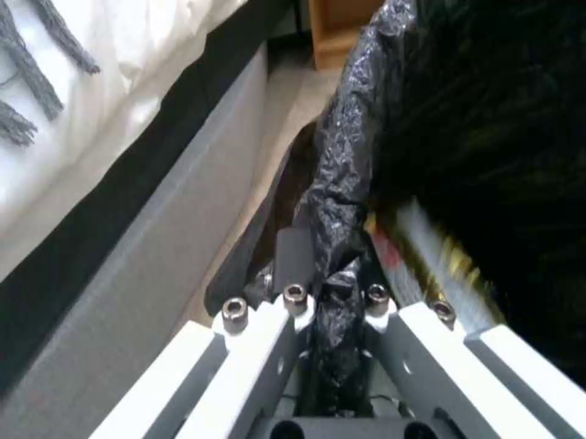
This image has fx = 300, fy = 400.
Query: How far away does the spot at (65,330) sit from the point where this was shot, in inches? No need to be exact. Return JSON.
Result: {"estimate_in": 13}
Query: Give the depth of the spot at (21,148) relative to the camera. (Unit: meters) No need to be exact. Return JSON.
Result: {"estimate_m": 0.23}
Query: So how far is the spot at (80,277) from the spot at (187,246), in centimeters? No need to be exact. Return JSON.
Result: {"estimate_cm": 18}
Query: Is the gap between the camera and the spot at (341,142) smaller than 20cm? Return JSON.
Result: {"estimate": true}
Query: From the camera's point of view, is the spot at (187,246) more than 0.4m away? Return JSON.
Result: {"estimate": true}
